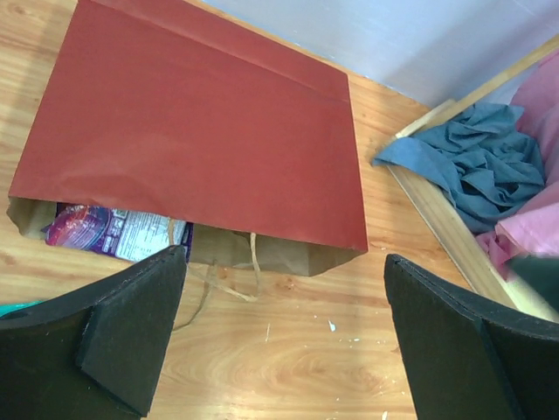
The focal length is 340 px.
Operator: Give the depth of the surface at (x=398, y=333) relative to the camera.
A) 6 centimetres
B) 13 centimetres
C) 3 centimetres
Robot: B)
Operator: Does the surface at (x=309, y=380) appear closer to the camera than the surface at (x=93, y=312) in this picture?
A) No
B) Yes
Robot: A)
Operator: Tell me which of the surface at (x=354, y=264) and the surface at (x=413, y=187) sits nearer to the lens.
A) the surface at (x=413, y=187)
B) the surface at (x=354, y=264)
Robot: B)
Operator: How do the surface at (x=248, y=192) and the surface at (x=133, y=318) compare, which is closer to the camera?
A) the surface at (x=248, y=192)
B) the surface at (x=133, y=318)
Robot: B)
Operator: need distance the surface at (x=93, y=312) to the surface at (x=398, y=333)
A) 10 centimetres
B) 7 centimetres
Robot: A)
